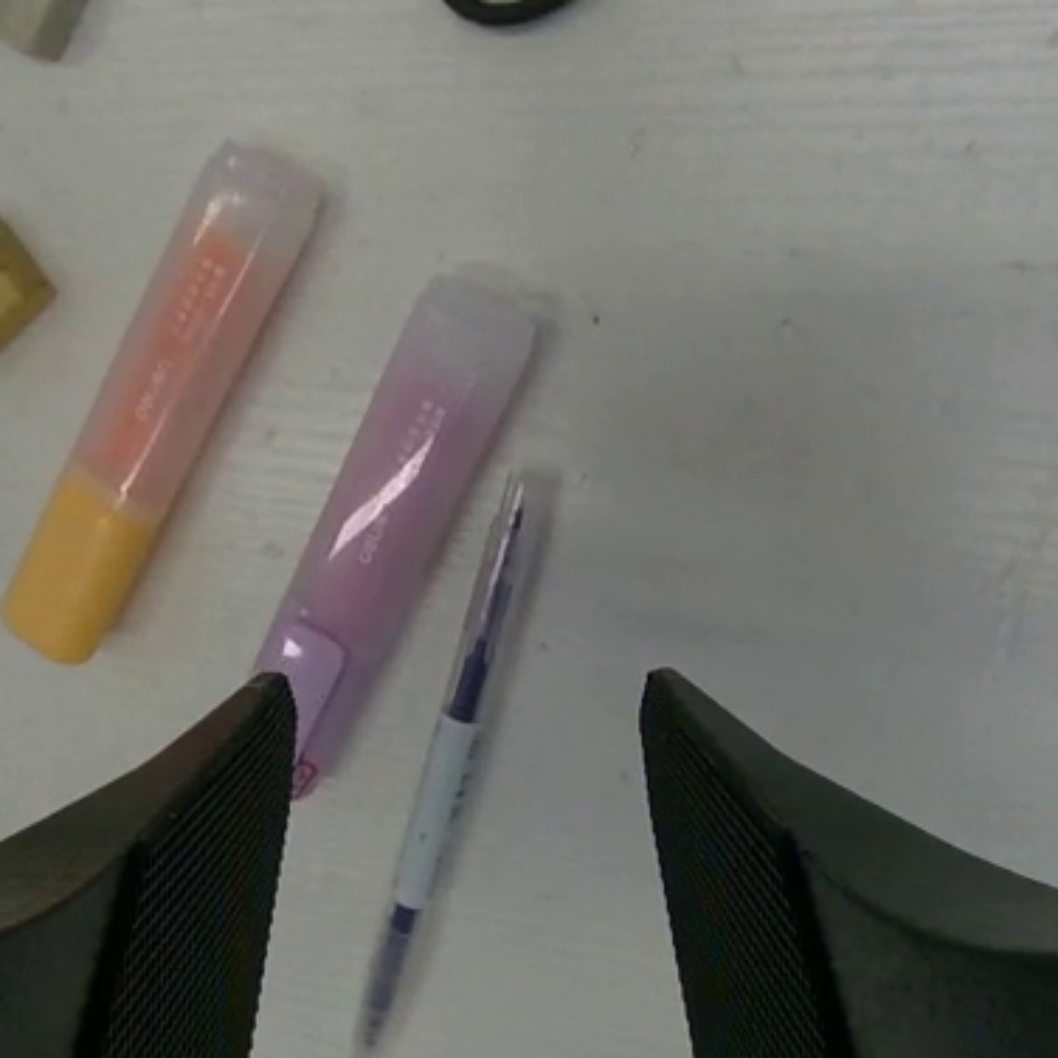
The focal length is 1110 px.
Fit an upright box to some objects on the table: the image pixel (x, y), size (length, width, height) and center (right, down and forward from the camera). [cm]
1. pink plastic object: [249, 218]; [11.3, 2.4, 1.8]; [-7.6, -2.3, 22.4] cm

